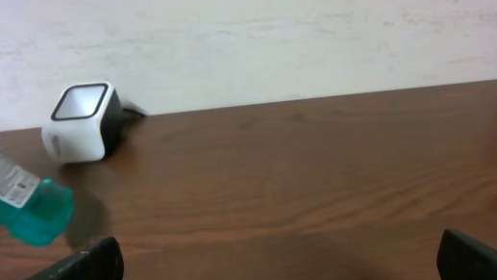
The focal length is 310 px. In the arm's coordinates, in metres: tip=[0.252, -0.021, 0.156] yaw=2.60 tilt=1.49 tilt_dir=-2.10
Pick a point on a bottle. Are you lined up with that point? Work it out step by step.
Bottle: pixel (25, 202)
Where the gripper would land if lowered vertically: below the picture
Offset right in the picture ≈ -0.214 m
Offset up in the picture ≈ 0.134 m
Picture right, in the arm's axes = (cos(yaw), sin(yaw)) = (cos(2.60), sin(2.60)) = (-0.857, 0.516)
Picture up, in the arm's axes = (-sin(yaw), cos(yaw)) = (-0.516, -0.857)
Move = offset right × picture right + offset up × picture up = -0.214 × (-0.857, 0.516) + 0.134 × (-0.516, -0.857) = (0.114, -0.225) m
New position = tip + move = (0.252, -0.021) + (0.114, -0.225) = (0.366, -0.246) m
Length of the move = √(0.114² + (-0.225)²) = 0.252 m
Lined up (within 0.02 m)? 0.252 ≥ 0.02, so no
